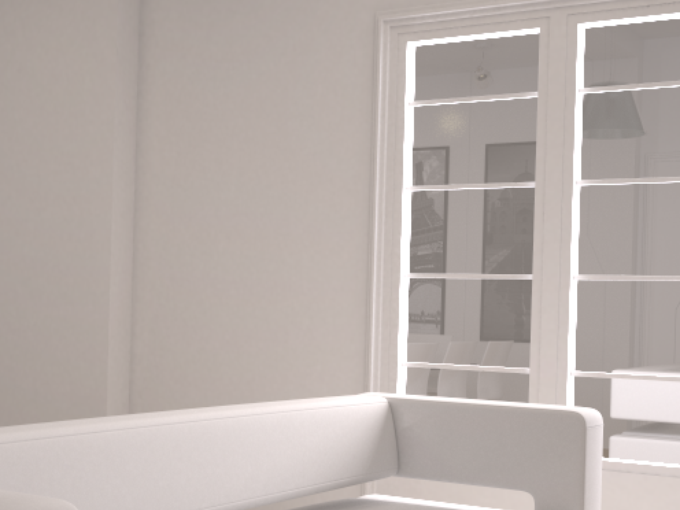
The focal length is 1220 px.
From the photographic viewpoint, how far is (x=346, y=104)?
584cm

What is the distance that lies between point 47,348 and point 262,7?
2136mm

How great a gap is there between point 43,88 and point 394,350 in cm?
247

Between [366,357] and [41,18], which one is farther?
[41,18]

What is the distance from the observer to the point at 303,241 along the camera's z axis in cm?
592

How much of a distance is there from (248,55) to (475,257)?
1.58m

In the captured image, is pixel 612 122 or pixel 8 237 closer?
pixel 612 122

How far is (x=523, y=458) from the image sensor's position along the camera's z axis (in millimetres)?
3768

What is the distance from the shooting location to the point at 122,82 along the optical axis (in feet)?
20.9

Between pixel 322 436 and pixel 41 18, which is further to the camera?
pixel 41 18

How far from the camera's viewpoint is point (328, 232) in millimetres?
5854

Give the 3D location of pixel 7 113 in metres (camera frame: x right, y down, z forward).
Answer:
(-1.85, -0.79, 6.68)

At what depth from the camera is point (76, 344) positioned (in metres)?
6.36

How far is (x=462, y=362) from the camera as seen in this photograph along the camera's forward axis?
5.54 m

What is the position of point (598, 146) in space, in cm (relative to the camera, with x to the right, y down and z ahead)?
(109, -46, 529)

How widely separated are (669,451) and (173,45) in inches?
126

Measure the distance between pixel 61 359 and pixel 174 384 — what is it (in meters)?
0.67

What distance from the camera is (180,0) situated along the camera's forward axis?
6.36m

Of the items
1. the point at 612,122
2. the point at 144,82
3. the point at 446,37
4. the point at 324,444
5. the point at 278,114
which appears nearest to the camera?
the point at 324,444

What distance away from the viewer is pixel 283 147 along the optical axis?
601cm

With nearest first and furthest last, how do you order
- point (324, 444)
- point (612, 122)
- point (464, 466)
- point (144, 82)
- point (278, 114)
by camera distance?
point (324, 444), point (464, 466), point (612, 122), point (278, 114), point (144, 82)

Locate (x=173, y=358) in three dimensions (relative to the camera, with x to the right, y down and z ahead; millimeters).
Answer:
(-867, 539, 6269)

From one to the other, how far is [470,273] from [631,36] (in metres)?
1.21
